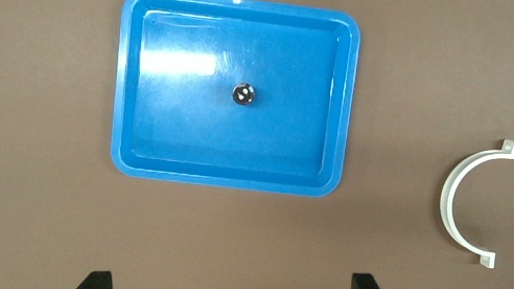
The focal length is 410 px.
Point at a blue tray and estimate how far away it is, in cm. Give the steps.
Pixel: (236, 86)
Endpoints: (117, 79), (350, 106)
Span in pixels = sqrt((350 - 117)**2 + (106 - 79)**2) = 235 px
True span ~ 33.3 cm
Depth = focal length * true span / span in pixels = 410 * 33.3 / 235 = 58.1 cm
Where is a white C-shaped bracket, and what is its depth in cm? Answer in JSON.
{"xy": [510, 148], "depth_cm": 60.1}
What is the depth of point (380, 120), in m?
0.612
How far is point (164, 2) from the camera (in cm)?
56.3
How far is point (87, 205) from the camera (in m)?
0.610
